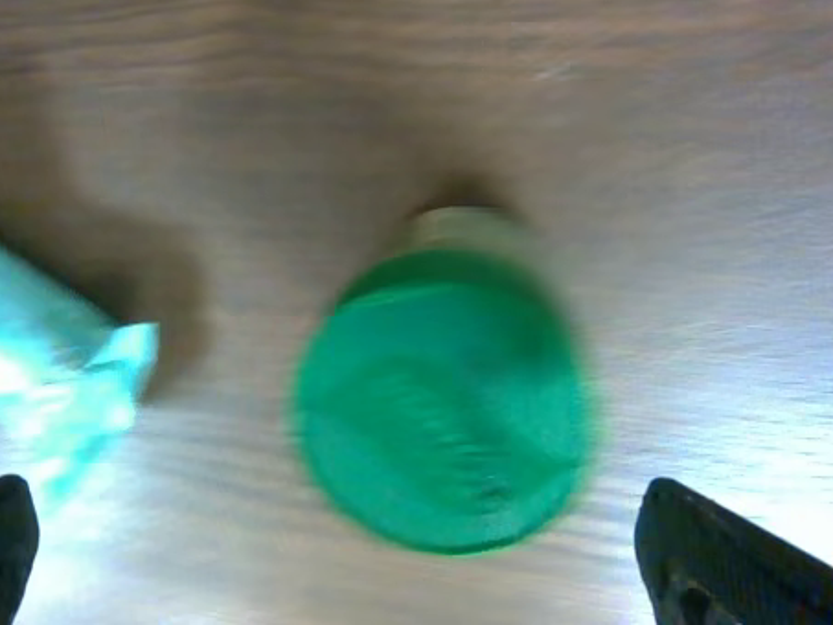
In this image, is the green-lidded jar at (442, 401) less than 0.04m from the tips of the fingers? yep
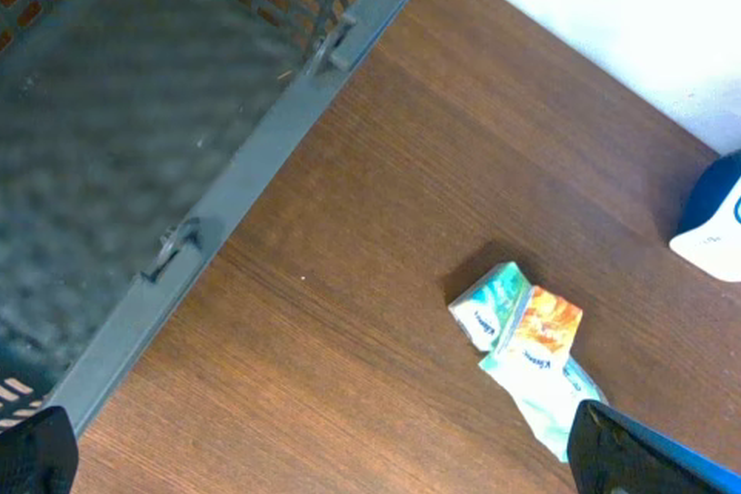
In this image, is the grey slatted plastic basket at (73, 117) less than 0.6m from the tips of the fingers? yep
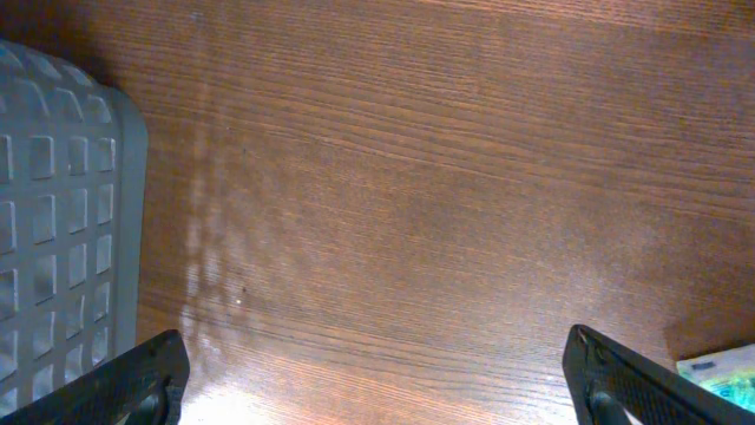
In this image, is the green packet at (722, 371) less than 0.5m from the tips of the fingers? yep
